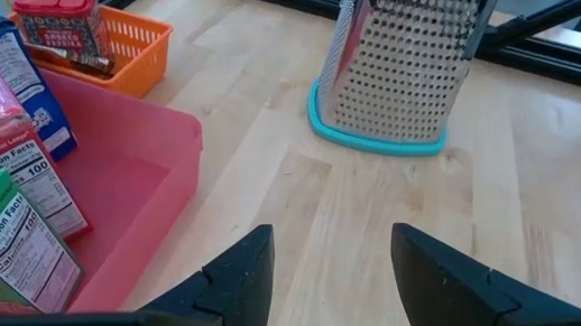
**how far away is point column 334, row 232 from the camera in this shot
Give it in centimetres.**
30.9 cm.

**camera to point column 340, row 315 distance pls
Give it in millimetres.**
263 mm.

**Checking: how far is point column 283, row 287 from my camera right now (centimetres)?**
27.2 cm.

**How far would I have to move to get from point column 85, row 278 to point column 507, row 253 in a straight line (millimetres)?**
342 mm.

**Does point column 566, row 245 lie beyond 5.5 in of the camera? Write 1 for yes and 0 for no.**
1

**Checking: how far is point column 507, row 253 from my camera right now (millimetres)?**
311 mm.

